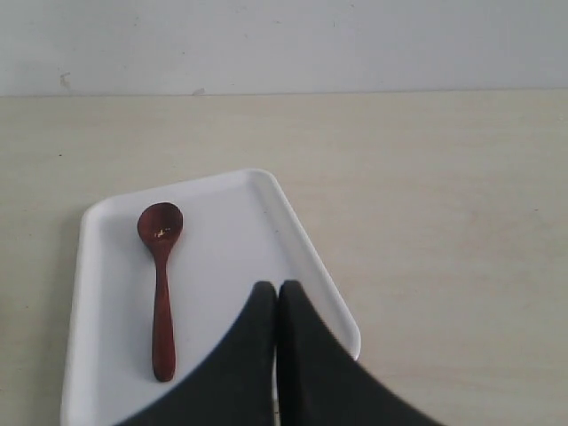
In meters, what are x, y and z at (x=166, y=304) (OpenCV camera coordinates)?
(-0.087, 0.084, 0.334)

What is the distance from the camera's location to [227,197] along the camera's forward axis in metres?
0.453

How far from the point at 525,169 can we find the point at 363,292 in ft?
0.797

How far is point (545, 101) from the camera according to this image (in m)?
0.570

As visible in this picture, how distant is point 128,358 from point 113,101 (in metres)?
0.482

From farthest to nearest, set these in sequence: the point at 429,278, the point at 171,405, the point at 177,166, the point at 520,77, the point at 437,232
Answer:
the point at 520,77 → the point at 177,166 → the point at 437,232 → the point at 429,278 → the point at 171,405

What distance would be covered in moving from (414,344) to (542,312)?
9.8 centimetres

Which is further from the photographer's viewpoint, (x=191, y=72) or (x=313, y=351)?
(x=191, y=72)

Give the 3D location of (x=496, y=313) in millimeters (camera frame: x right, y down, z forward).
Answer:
(154, 85, 315)

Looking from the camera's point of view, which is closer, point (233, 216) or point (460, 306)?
point (460, 306)

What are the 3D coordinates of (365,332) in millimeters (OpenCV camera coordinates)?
(59, 97, 309)

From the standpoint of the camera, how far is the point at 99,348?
317 millimetres

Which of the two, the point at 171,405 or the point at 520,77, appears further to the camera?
the point at 520,77

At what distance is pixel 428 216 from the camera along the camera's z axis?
406 mm

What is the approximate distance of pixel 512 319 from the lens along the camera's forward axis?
311 millimetres

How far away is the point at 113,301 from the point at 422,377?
23.7 cm

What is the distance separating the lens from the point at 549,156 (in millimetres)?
469

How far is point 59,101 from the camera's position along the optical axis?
2.285ft

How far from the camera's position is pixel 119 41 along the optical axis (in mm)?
646

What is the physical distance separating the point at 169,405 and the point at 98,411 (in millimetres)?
260

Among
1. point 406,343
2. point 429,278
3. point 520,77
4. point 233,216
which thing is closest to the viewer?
point 406,343

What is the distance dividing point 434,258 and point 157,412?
0.335 meters

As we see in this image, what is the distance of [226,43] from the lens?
628 millimetres
